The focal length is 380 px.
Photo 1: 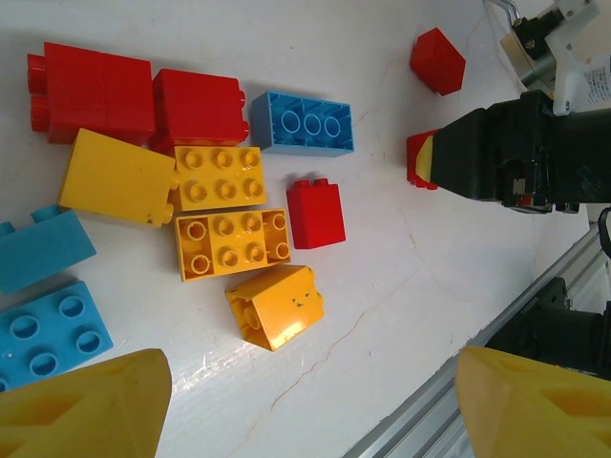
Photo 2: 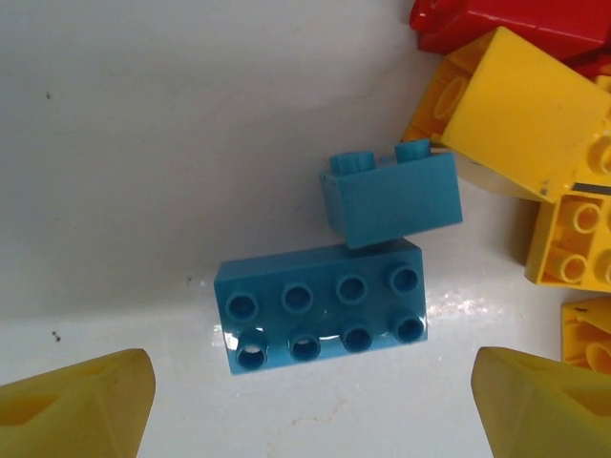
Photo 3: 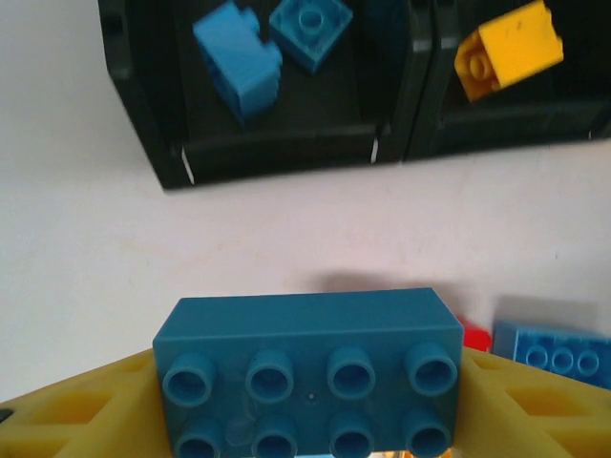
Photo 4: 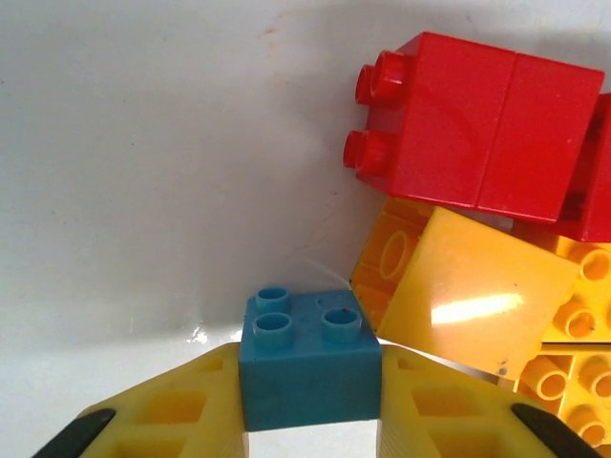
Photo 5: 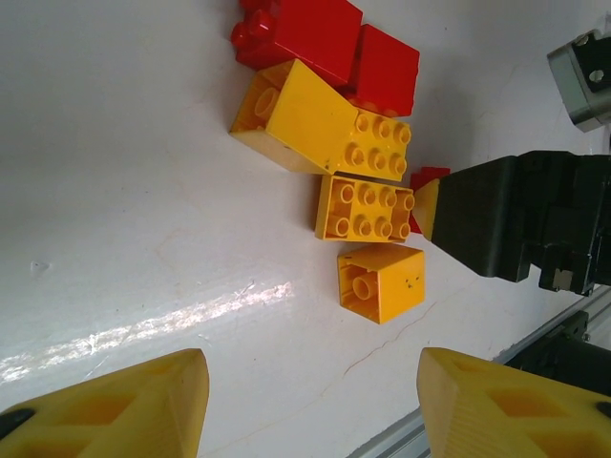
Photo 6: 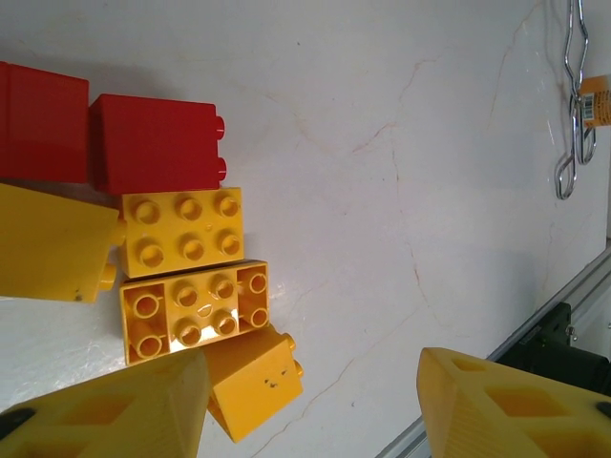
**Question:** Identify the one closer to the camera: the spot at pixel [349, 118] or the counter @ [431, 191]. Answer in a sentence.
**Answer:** The spot at pixel [349, 118] is closer to the camera.

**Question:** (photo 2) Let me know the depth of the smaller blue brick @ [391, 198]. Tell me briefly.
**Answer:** 97 mm, roughly.

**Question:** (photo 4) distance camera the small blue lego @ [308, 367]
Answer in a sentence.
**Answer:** Its depth is about 81 mm.

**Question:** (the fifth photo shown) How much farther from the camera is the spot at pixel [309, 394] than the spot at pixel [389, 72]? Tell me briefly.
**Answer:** by 47 mm

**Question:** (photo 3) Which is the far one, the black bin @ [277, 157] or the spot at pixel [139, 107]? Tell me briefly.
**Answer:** Looks like the black bin @ [277, 157].

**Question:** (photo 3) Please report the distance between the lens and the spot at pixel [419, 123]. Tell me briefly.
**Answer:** About 172 mm from the camera.

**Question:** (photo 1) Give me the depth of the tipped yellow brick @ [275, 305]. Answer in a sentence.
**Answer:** The tipped yellow brick @ [275, 305] sits about 194 mm away.

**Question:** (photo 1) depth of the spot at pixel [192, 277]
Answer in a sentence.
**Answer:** The depth is 181 mm.

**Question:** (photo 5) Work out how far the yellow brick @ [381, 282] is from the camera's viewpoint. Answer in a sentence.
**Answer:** It's 193 mm away.

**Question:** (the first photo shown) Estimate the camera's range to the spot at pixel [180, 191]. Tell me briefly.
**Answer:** Somewhere near 179 mm.

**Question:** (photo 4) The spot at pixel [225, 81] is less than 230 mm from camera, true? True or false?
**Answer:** True.

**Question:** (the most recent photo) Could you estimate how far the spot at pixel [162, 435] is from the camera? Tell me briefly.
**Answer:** Roughly 69 mm from the viewpoint.

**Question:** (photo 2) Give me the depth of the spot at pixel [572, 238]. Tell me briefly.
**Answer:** 119 mm from the camera.

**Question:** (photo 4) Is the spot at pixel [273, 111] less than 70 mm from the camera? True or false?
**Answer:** False.

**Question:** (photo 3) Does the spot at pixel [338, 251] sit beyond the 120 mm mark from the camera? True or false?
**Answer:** True.

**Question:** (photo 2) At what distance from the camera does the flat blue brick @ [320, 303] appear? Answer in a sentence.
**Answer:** It's about 111 mm away.

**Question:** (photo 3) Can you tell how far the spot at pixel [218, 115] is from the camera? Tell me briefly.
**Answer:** Depth: 209 mm.

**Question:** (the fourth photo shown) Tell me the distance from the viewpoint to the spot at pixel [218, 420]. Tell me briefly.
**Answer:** 61 mm from the camera.

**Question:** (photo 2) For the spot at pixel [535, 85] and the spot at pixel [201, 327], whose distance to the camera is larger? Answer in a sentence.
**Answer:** The more distant is the spot at pixel [201, 327].

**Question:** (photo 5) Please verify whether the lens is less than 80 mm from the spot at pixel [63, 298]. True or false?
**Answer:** False.

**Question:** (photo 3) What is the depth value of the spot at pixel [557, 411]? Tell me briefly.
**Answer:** Depth: 70 mm.

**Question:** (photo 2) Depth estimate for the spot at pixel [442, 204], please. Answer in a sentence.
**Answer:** It's 98 mm away.

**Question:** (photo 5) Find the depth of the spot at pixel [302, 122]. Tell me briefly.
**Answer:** 148 mm from the camera.

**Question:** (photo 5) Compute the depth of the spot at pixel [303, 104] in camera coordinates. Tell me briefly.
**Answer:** Close to 147 mm.

